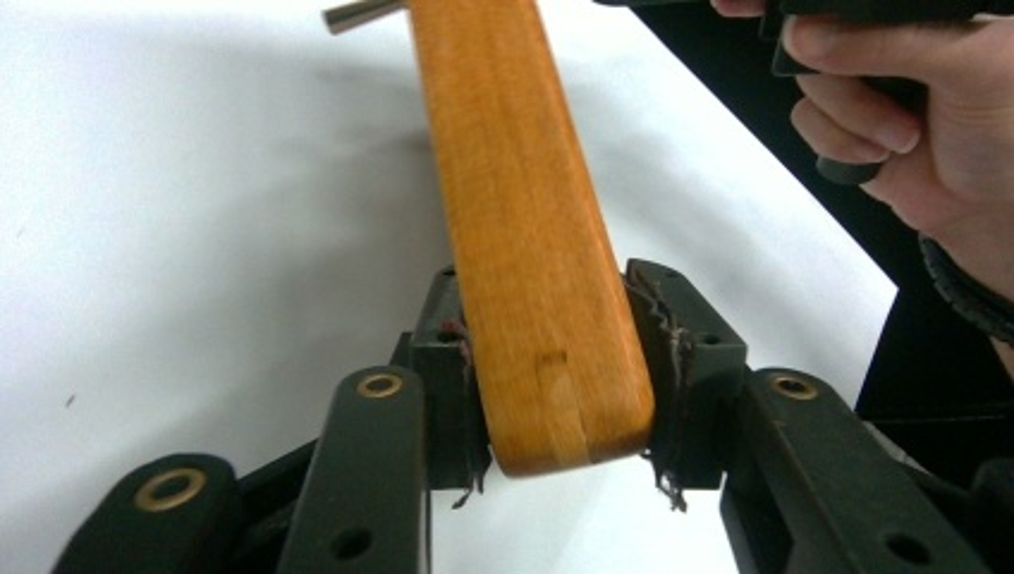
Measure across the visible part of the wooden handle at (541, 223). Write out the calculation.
Actual size ~ 2.6 cm
Opposite edges: (453, 241), (598, 212)
Apparent size = sqrt((598 - 453)**2 + (241 - 212)**2) = 148 px
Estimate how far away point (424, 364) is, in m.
0.08
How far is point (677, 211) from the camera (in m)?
0.29
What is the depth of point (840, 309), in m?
0.32
